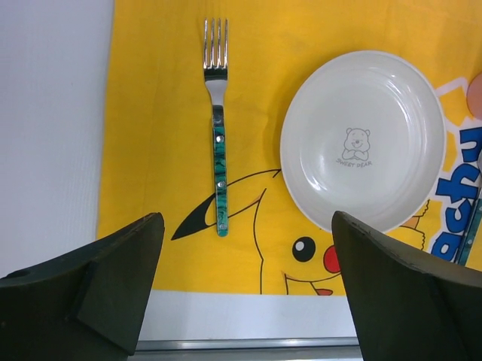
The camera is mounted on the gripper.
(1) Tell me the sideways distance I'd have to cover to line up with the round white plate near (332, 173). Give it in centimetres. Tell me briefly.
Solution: For the round white plate: 9.6 centimetres right.
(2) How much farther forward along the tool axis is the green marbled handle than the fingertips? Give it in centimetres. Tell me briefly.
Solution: Around 14.2 centimetres to go.
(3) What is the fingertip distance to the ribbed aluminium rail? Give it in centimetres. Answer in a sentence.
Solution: It measures 26.6 centimetres.
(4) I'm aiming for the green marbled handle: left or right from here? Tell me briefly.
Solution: left
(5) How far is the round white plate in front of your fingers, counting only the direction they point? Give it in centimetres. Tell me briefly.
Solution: About 13.9 centimetres.
